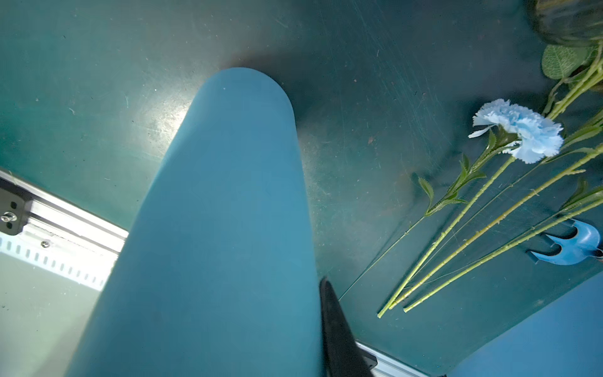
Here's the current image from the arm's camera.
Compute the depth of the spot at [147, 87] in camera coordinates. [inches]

8.7 inches.

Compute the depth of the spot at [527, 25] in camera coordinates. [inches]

8.3 inches.

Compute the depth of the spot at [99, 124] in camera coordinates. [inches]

9.3 inches.

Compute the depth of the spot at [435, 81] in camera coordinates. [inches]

9.0 inches.

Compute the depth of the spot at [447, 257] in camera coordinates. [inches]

12.9 inches.

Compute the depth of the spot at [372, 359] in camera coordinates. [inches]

16.2 inches.

